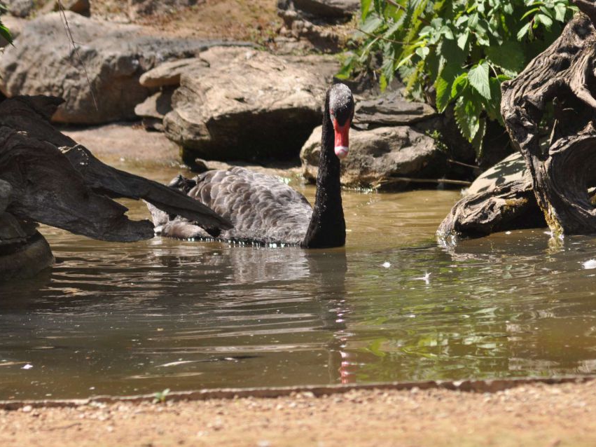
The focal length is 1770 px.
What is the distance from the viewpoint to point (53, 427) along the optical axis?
597 cm

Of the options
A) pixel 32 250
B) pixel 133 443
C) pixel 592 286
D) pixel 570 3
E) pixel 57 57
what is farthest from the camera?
pixel 57 57

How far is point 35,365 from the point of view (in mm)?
7841

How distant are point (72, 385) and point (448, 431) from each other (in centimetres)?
227

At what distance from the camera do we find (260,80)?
24235mm

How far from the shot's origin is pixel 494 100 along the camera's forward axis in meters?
15.5

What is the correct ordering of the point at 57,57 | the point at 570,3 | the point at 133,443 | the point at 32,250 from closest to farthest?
the point at 133,443 < the point at 32,250 < the point at 570,3 < the point at 57,57

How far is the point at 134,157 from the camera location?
2546cm

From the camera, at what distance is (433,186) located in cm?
2090

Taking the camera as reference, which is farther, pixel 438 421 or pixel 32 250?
pixel 32 250

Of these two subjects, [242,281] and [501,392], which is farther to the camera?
[242,281]

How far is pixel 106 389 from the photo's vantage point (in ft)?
23.2

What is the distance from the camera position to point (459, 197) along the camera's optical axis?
19.0 metres

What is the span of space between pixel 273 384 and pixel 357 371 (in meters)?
0.38

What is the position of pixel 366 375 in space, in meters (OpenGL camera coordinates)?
(0.27, -0.61, -7.04)

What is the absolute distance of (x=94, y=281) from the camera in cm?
1196

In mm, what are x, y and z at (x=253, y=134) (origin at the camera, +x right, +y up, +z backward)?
(-597, 1209, -23938)

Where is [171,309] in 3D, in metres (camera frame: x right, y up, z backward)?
(-0.70, -0.48, -9.88)

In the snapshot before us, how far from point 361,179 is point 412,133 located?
0.81 meters

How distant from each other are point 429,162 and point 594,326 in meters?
12.6

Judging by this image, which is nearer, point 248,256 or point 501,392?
point 501,392

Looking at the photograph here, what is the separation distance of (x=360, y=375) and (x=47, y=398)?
1237mm

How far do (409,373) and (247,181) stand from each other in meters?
10.4
